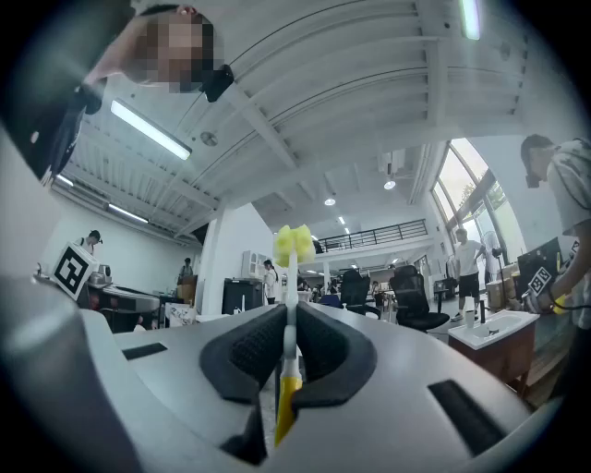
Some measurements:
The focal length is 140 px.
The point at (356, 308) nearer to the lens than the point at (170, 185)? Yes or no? Yes
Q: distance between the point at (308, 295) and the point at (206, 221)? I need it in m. 2.78 m
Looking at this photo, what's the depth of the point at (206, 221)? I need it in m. 2.96 m
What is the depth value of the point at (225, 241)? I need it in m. 2.24 m
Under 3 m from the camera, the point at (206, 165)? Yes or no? Yes
